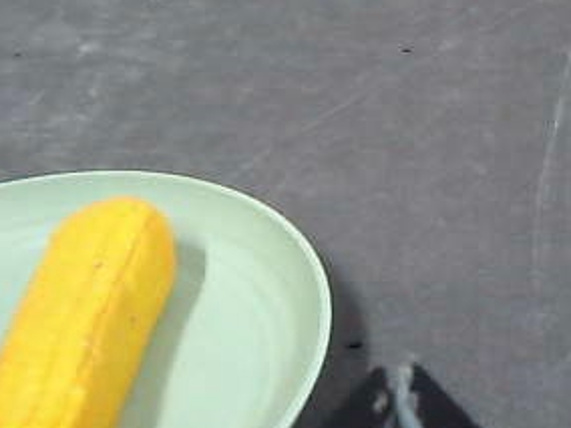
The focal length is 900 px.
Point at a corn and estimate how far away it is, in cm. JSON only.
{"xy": [45, 418], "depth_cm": 23.9}
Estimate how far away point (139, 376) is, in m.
0.298
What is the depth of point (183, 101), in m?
0.470
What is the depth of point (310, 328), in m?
0.290
